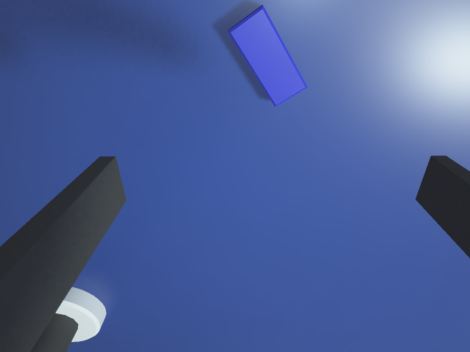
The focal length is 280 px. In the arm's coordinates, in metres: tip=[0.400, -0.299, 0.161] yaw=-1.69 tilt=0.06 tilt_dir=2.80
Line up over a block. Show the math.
Block: at (267, 56)
Where the gripper would land: (260, 84)
Error right in the image ≈ 0.004 m
Error up in the image ≈ 0.021 m
Image right, in the arm's axes = (cos(yaw), sin(yaw)) = (cos(-1.69), sin(-1.69)) = (-0.119, -0.993)
Image up, in the arm's axes = (-sin(yaw), cos(yaw)) = (0.993, -0.119)
Move = error right × image right + error up × image up = 0.004 × (-0.119, -0.993) + 0.021 × (0.993, -0.119) = (0.020, -0.006) m
Target = tip + move = (0.400, -0.299) + (0.020, -0.006) = (0.420, -0.305) m
Length of the move = √(0.020² + (-0.006)²) = 0.021 m
Lined up before moving (within 0.02 m)? 0.021 ≥ 0.02, so no
